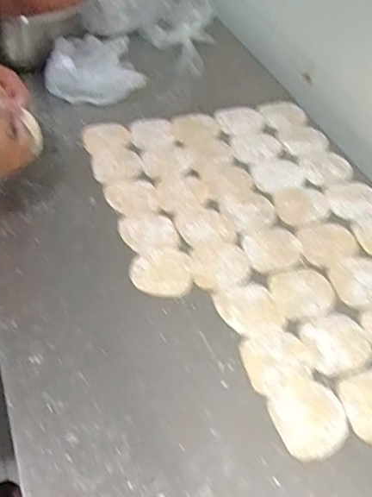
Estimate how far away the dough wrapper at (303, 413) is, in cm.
55.6
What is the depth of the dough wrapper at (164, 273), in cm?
67.7
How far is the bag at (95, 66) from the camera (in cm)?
92.0
